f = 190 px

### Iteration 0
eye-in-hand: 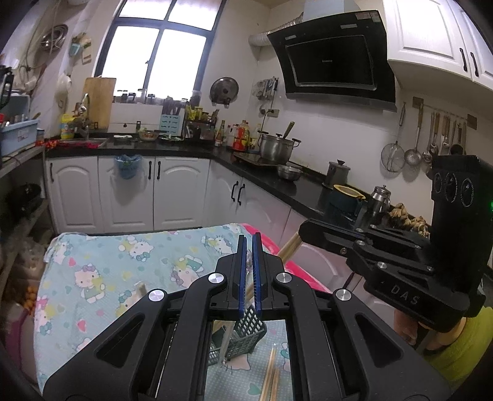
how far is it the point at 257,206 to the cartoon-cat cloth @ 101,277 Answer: 75.2 cm
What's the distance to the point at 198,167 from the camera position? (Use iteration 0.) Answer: 134.1 cm

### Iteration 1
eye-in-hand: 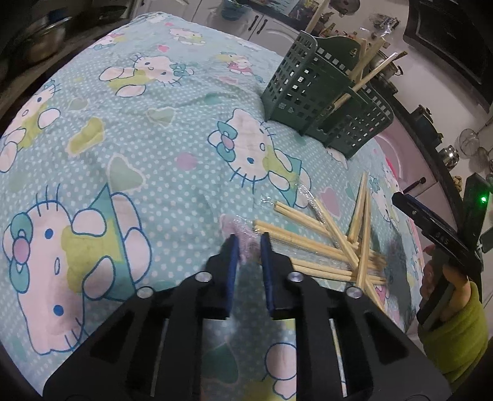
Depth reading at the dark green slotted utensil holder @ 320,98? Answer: 20.0 cm
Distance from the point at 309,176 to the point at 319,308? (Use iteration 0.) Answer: 122.6 cm
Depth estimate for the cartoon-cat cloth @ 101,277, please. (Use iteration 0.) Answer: 35.1 cm

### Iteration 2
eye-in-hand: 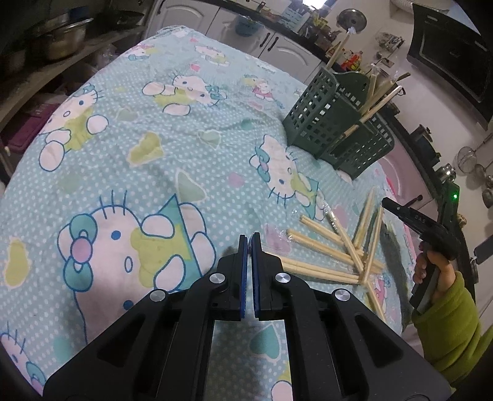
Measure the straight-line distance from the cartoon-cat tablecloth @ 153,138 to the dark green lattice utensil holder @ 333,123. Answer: 23.1 cm
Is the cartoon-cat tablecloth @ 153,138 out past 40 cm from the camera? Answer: no

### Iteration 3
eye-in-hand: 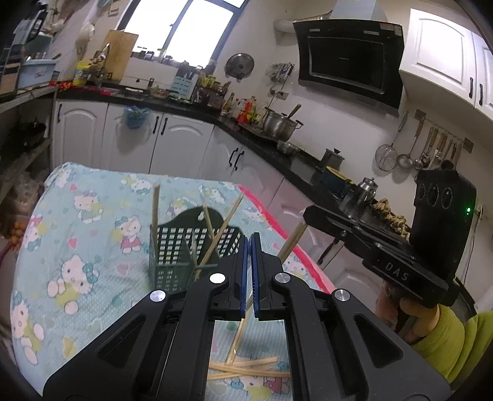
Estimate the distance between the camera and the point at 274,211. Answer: 86.4 cm
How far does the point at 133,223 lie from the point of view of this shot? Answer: 40.7 cm
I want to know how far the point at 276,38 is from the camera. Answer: 158.1 cm
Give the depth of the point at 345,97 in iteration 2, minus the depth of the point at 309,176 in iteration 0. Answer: -94.9 cm

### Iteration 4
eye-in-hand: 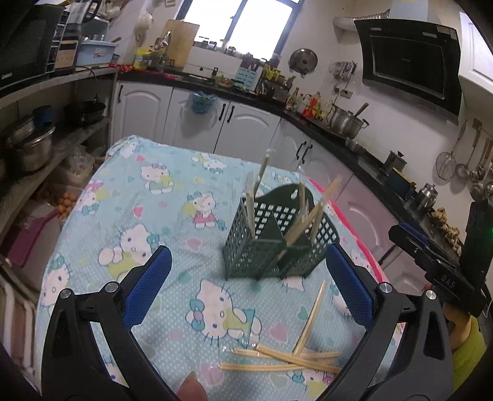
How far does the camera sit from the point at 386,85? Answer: 94.4 cm
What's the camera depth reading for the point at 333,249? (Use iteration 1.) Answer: 16.1 cm
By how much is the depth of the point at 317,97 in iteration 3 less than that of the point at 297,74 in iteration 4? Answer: 31.3 cm
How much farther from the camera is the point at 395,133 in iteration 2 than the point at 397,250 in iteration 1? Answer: 33.5 cm
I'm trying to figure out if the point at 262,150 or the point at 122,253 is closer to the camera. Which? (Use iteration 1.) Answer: the point at 122,253
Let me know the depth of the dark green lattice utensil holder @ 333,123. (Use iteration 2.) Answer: 23.8 cm
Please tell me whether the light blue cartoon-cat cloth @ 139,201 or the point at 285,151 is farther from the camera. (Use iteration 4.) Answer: the point at 285,151
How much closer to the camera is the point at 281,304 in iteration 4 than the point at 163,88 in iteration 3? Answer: 113.9 cm
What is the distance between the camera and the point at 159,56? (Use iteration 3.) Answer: 127.5 cm
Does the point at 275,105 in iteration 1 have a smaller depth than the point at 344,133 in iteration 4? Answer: yes
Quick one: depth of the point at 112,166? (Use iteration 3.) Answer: 113.1 cm
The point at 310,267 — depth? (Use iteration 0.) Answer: 67.4 cm
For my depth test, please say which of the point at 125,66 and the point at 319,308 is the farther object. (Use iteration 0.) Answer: the point at 125,66
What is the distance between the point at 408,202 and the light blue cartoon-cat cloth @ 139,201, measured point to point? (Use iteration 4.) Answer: 95.1 cm
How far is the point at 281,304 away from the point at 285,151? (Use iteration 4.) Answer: 112.5 cm
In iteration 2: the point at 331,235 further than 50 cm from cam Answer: no
